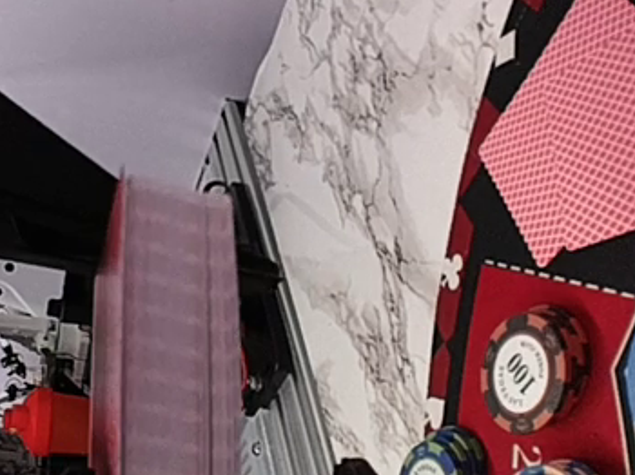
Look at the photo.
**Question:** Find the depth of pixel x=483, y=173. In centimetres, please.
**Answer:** 25.2 cm

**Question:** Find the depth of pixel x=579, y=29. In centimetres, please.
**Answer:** 20.5 cm

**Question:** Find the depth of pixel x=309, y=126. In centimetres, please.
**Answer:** 42.6 cm

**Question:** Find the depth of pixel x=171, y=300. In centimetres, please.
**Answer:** 7.3 cm

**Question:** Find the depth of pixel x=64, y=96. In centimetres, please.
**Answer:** 58.2 cm

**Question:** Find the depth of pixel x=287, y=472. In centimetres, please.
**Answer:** 38.1 cm

